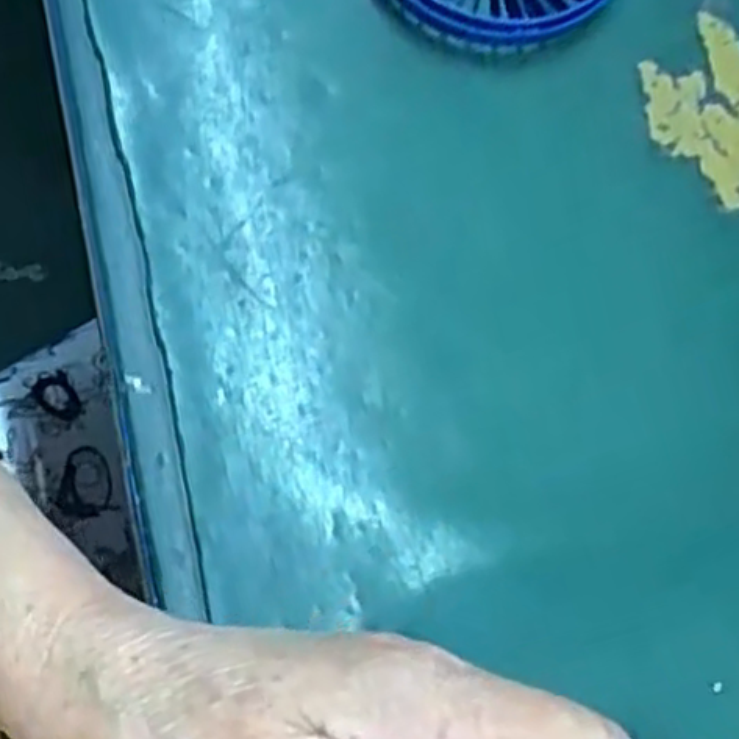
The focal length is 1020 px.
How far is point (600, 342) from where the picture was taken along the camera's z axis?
0.341m

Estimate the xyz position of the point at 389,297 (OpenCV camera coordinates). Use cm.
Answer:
(0.5, -2.1, 33.1)

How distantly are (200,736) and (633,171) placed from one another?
253 millimetres

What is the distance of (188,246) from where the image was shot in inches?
12.67

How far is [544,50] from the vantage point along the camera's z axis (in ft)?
1.227

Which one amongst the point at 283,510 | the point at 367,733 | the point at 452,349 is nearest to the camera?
the point at 367,733

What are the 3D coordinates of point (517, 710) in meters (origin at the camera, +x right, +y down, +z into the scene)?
(0.028, 0.065, 0.194)

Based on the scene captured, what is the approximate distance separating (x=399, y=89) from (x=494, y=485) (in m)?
0.139

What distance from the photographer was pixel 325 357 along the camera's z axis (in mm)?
318

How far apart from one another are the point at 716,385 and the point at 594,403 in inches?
1.52

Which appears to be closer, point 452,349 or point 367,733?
point 367,733

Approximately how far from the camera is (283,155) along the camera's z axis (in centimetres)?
34.0

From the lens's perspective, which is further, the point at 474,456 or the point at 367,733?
the point at 474,456

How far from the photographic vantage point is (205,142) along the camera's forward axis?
336 millimetres

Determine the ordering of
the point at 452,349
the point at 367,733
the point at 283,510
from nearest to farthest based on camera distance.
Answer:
the point at 367,733 → the point at 283,510 → the point at 452,349

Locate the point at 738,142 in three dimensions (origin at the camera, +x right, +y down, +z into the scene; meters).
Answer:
(0.117, -0.072, 0.376)

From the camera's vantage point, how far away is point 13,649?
0.197 meters

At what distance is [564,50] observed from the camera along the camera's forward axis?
376mm

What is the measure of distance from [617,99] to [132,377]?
188mm

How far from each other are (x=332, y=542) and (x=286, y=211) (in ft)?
0.354

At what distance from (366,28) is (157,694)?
0.839ft

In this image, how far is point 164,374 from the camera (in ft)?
1.008

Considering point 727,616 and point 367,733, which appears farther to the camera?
point 727,616
